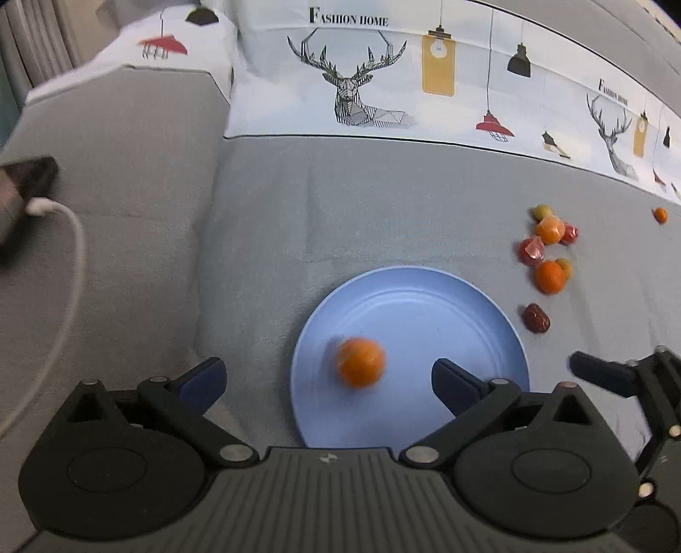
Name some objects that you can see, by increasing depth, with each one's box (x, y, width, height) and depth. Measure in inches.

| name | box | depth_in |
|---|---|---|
| orange fruit | [337, 337, 49, 51] | 8.7 |
| blue plate | [291, 266, 238, 187] | 10.7 |
| dried red date | [522, 303, 29, 31] | 10.7 |
| orange fruit | [534, 261, 33, 33] | 11.5 |
| orange fruit | [556, 258, 18, 23] | 11.8 |
| red wrapped candy | [518, 236, 27, 30] | 12.2 |
| orange fruit | [535, 215, 30, 30] | 12.6 |
| red wrapped candy | [561, 222, 18, 23] | 12.8 |

